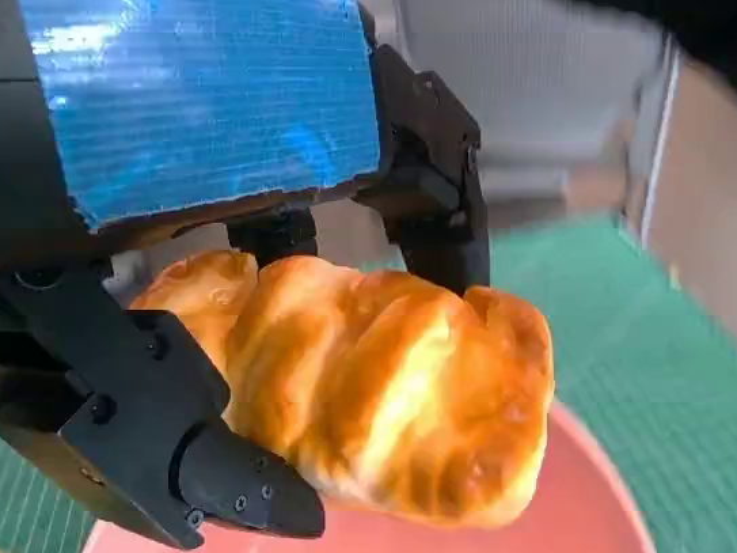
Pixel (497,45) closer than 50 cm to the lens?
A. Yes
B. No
B
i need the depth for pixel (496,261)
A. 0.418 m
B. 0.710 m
A
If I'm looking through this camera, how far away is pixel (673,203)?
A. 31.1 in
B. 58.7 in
B
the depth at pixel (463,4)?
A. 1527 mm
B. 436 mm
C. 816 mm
C
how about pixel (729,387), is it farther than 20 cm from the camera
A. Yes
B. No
A
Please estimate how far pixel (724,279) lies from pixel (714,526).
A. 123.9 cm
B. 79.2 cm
A
